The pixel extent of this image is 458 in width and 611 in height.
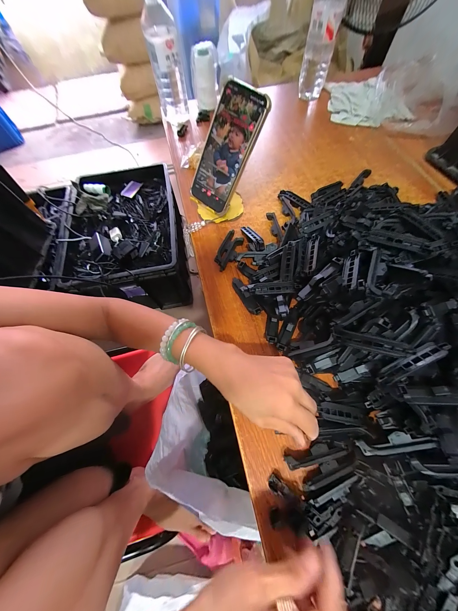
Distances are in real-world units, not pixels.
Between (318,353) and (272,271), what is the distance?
0.138 m

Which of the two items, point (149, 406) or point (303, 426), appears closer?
point (303, 426)

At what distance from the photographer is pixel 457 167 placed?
43.2 cm

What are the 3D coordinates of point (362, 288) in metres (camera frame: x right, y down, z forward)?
(0.155, -0.020, 0.244)

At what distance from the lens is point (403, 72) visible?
22.59 inches

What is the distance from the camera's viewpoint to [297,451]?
0.248 metres

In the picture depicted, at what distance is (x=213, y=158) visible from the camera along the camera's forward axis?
0.350m

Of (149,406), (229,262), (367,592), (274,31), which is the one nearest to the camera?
(367,592)

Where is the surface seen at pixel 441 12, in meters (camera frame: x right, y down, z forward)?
(0.525, -0.723, 0.520)

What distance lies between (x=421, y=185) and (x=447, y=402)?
45.7 centimetres

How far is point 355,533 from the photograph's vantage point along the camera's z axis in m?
0.198

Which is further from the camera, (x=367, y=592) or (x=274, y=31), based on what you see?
(x=274, y=31)

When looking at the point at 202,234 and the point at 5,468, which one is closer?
the point at 5,468

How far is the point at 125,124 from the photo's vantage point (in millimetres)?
1691

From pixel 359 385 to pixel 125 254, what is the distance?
2.512 feet

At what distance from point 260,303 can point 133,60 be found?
2309 millimetres

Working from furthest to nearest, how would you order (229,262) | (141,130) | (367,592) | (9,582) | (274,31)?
(141,130), (274,31), (229,262), (367,592), (9,582)

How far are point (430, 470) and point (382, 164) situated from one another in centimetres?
55.7

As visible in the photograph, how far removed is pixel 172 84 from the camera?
49.5cm

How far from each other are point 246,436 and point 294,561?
10.4 cm

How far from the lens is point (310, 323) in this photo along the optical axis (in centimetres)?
29.5

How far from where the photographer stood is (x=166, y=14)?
1.403 feet

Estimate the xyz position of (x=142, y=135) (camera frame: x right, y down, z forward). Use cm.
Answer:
(-69.9, -137.0, 170.1)
